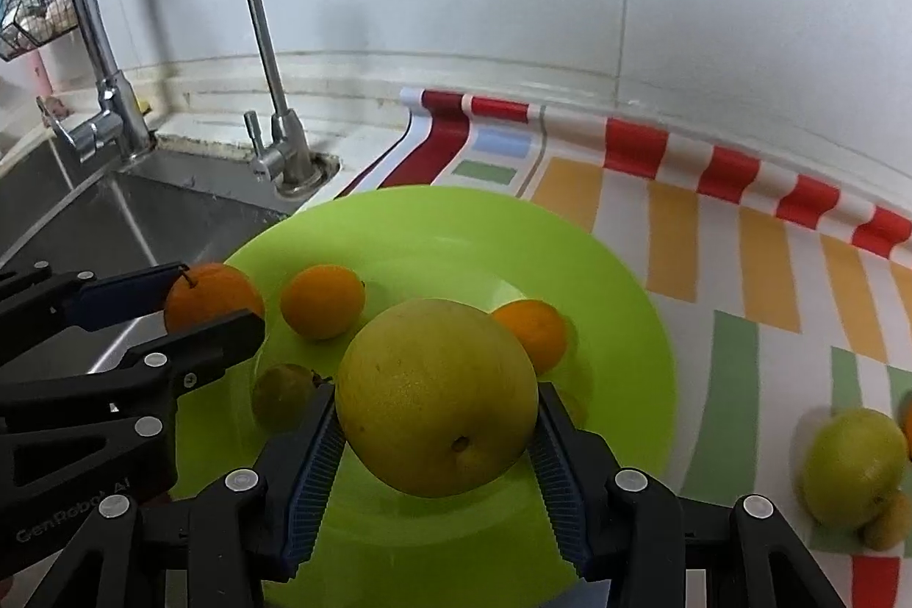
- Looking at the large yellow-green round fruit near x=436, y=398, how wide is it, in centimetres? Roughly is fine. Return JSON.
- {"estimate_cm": 4}
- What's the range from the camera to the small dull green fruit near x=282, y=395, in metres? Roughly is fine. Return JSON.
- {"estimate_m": 0.15}
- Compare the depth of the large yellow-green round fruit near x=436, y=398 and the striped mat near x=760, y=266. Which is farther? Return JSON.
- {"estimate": "striped mat"}
